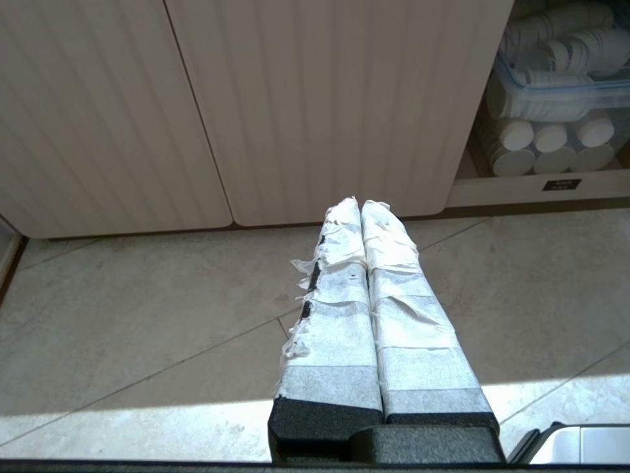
<question>I'd like the distance from the camera to the surface at x=157, y=215. Measure in inches.</question>
<answer>32.5 inches.</answer>
<question>Quick one: the surface at x=202, y=170 or the surface at x=617, y=235, which is farther out from the camera?</question>
<answer>The surface at x=617, y=235.</answer>
<question>At what distance from the camera does the surface at x=609, y=64 appear? Measure in inches.</question>
<answer>31.5 inches.</answer>
<question>If I'm looking through this camera, how far away is the surface at x=132, y=287? Measure in inches.</question>
<answer>33.4 inches.</answer>
<question>Depth of the surface at x=287, y=222 from the viewer? Measure in inches.</question>
<answer>34.3 inches.</answer>
